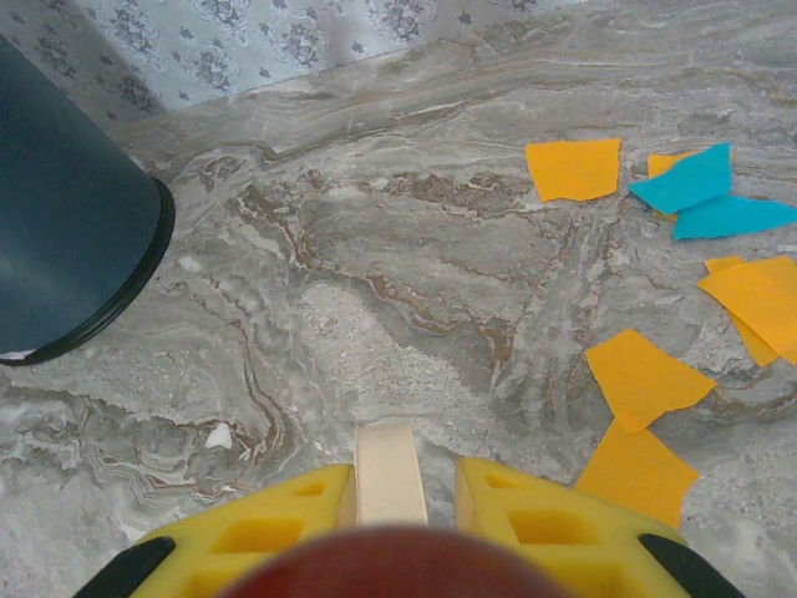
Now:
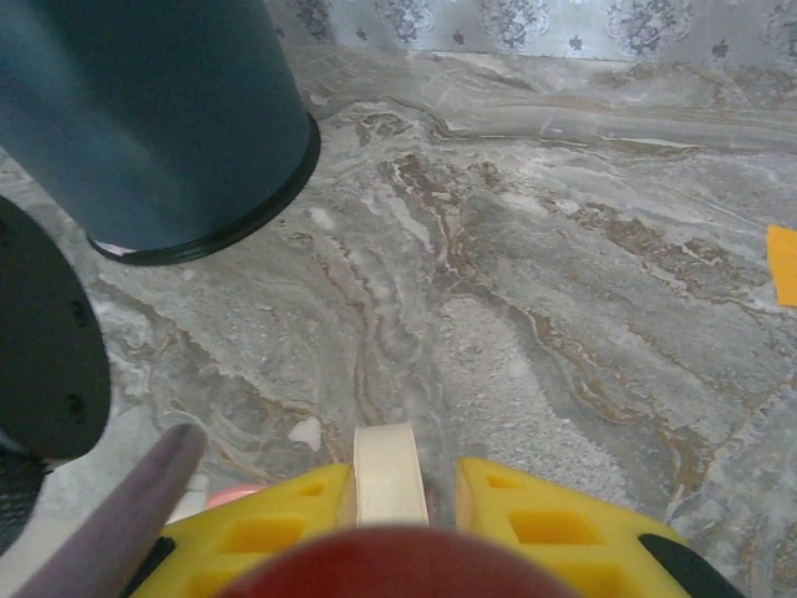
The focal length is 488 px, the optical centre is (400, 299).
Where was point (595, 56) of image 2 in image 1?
[377, 53]
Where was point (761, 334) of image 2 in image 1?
[533, 229]
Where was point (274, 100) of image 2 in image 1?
[111, 180]
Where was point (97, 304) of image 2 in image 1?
[15, 409]
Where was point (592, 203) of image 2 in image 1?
[397, 174]
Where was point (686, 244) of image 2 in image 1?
[471, 181]
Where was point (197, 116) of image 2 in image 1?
[42, 216]
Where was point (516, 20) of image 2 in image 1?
[302, 44]
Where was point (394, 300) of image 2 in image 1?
[262, 308]
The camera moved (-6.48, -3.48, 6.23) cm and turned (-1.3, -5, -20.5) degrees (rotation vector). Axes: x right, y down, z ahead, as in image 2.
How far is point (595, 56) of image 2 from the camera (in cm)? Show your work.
In image 1: (377, 53)
Lens distortion: small
With the camera's turn undone = (377, 53) rotated by (1.3, 5, 20.5) degrees = (510, 53)
Shift in x = 510 − 595 = -85 px
Pixels from centre = 510 − 400 = 110 px
Depth = (focal length × move right − pixels from centre × move ahead) ÷ shift = (488 × (-6.48) − 110 × 6.23) ÷ (-85) = (-3162.24 − 685.3) ÷ (-85) = -3847.54 ÷ (-85) = 45.3 cm
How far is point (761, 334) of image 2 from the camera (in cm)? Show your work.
In image 1: (533, 229)
Lens distortion: small
With the camera's turn undone = (533, 229) rotated by (1.3, 5, 20.5) degrees = (598, 276)
Shift in x = 598 − 761 = -163 px
Pixels from centre = 598 − 400 = 198 px
Depth = (focal length × move right − pixels from centre × move ahead) ÷ shift = (488 × (-6.48) − 198 × 6.23) ÷ (-163) = (-3162.24 − 1233.54) ÷ (-163) = -4395.78 ÷ (-163) = 27.0 cm
